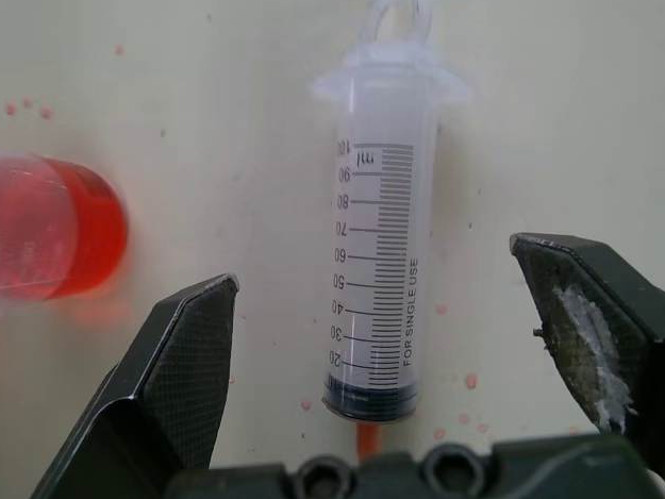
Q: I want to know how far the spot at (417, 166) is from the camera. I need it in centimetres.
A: 14.0 cm
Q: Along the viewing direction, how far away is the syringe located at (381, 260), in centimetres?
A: 14.1 cm
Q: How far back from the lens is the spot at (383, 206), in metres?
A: 0.139 m
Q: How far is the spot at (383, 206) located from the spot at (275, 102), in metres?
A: 0.068 m
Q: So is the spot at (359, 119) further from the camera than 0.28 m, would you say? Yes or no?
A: no
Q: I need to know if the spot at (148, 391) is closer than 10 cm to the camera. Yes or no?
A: yes
